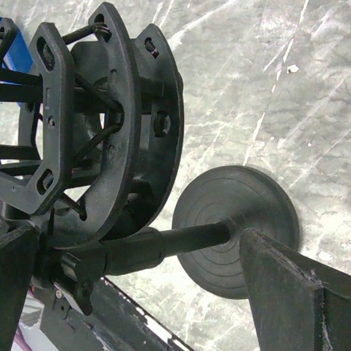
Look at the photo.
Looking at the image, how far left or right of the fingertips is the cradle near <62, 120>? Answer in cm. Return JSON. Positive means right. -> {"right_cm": -2.0}
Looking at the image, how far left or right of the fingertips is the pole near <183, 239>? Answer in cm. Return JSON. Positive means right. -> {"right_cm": 2.5}
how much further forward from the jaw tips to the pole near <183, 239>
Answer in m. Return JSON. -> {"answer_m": 0.036}
